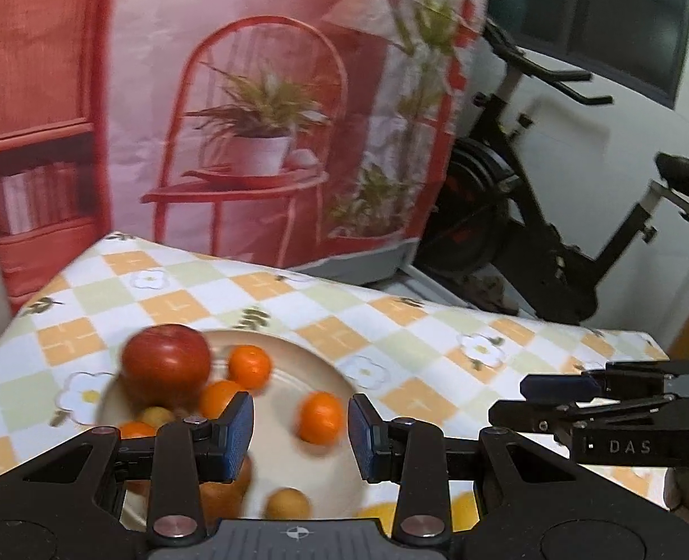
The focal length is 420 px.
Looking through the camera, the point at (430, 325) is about 476 mm away.
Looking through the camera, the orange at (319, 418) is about 277 mm away.
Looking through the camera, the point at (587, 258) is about 1116 mm away.
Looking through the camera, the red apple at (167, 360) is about 255 mm away.
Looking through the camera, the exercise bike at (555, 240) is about 1102 mm away.
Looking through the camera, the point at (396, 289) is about 1509 mm away.
